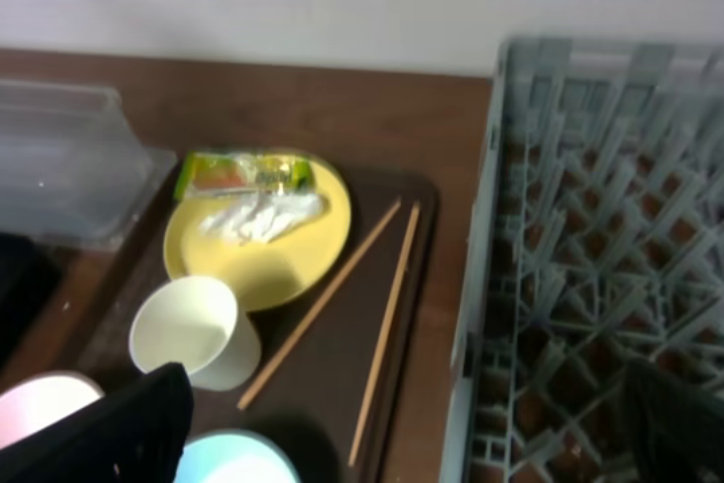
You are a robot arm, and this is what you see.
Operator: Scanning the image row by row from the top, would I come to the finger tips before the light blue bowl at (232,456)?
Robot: yes
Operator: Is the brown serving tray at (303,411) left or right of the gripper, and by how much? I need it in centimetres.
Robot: 7.5 centimetres left
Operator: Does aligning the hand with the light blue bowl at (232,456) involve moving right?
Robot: no
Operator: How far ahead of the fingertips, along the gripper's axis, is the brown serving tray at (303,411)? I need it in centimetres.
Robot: 18.5 centimetres
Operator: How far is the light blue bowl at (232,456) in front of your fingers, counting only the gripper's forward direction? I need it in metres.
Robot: 0.138 metres
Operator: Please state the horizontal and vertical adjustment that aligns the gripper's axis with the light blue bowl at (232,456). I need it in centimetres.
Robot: 11.5 centimetres left, then 19.2 centimetres down
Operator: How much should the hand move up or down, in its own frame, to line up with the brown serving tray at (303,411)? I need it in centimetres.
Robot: 19.7 centimetres down
